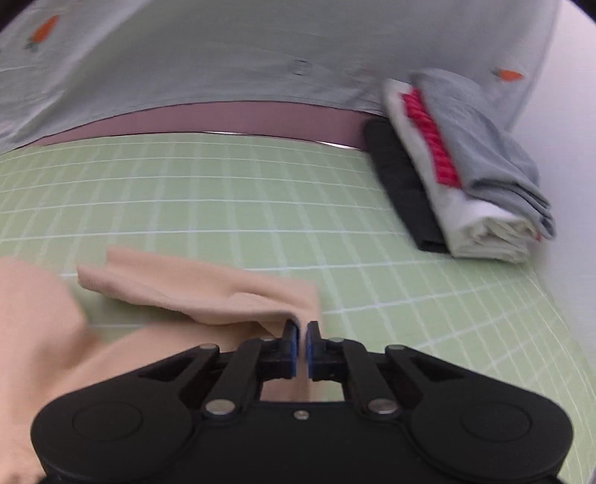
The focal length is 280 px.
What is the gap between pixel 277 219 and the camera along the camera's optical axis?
0.905 ft

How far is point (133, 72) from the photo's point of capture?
27.8 cm

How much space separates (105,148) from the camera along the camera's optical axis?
290 millimetres

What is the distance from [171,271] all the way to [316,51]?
393 mm

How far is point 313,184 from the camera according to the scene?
345 millimetres

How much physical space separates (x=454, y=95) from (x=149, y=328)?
433mm

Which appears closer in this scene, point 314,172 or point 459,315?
point 459,315

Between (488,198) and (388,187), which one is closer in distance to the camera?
(488,198)

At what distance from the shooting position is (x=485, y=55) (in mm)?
347

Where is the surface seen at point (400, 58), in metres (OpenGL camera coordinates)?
(0.167, 0.348, -0.370)

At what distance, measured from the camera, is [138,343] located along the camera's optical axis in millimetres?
143

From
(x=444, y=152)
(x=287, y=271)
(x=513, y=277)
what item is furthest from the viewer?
(x=513, y=277)

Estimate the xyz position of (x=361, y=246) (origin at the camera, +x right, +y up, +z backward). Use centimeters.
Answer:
(5.9, 1.2, -28.5)

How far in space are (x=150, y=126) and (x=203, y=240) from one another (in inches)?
10.04

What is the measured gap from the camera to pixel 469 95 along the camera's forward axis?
0.973 feet

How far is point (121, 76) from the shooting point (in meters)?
0.273

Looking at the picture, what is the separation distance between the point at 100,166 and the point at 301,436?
0.362m

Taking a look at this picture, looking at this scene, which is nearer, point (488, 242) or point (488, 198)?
point (488, 198)

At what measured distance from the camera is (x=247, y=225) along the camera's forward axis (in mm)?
259

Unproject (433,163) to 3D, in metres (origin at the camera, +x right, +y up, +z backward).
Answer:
(0.156, 0.116, -0.298)

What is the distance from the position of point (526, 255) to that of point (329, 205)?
331 mm

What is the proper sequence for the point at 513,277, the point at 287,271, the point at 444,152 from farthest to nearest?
the point at 513,277 > the point at 444,152 > the point at 287,271

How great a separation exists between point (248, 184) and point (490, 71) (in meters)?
0.533
